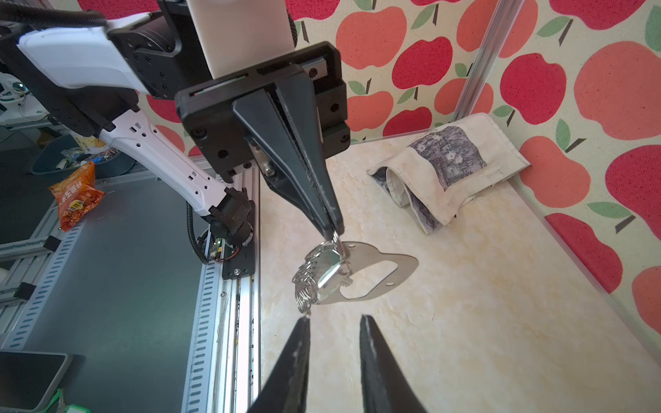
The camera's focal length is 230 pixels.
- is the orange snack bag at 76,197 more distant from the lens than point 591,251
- yes
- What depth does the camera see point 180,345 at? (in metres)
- 0.457m
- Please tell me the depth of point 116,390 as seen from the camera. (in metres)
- 0.419m
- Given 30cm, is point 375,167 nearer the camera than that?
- no
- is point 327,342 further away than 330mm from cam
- yes
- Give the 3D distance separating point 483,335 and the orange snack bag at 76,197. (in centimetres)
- 101.3cm
